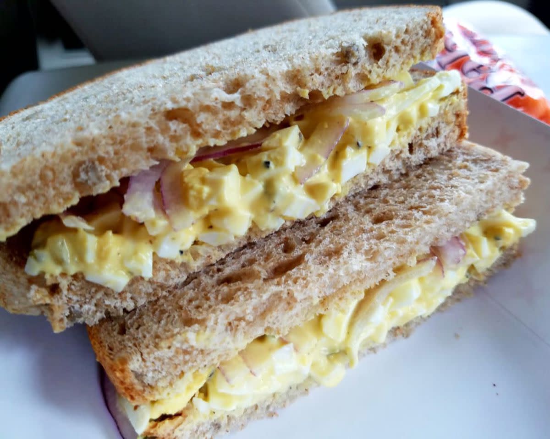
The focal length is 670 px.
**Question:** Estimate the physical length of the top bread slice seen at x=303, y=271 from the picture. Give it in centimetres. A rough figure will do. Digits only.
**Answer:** 12

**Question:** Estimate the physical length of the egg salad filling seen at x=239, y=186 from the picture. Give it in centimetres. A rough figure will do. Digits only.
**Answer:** 11

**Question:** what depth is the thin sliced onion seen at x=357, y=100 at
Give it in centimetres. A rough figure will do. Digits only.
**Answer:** 17

